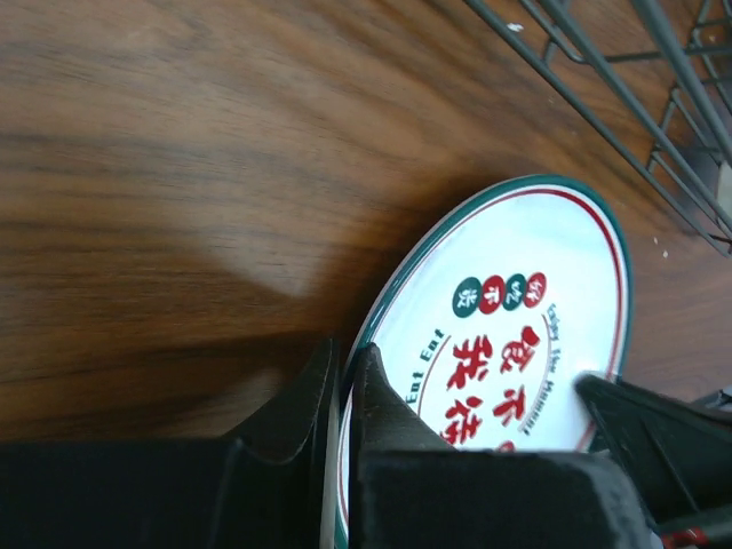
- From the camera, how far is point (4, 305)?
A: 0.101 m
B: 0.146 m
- A
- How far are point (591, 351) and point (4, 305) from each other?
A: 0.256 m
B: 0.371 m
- A
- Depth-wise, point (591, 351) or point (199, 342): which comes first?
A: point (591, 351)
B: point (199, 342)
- B
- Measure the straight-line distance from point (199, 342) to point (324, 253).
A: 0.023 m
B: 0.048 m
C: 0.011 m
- B
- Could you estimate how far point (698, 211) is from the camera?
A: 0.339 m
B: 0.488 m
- A
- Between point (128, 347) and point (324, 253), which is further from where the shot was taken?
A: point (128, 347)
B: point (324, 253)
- B
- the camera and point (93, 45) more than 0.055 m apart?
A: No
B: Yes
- B
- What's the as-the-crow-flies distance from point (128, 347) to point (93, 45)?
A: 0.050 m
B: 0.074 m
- B
